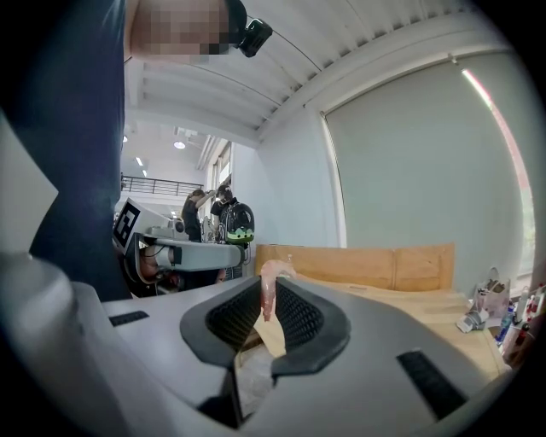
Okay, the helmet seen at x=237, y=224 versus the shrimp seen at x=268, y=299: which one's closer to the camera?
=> the shrimp
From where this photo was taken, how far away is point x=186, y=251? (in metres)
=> roughly 0.12 m
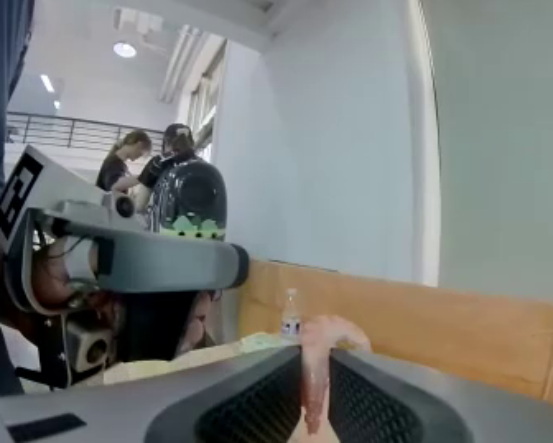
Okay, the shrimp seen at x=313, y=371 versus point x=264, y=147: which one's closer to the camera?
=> the shrimp seen at x=313, y=371
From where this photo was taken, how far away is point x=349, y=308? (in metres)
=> roughly 0.91 m
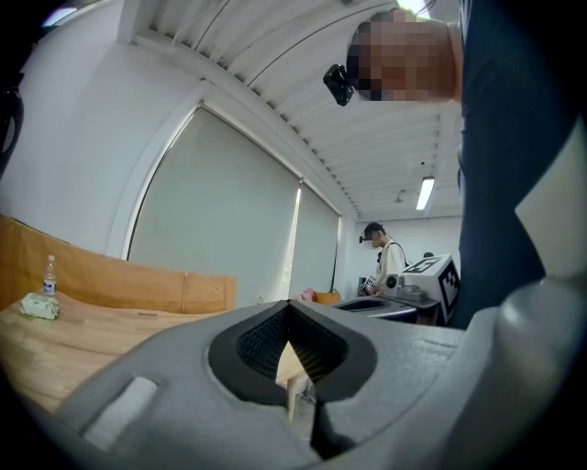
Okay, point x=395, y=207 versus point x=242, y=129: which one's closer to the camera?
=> point x=242, y=129
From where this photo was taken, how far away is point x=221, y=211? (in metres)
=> roughly 1.27 m
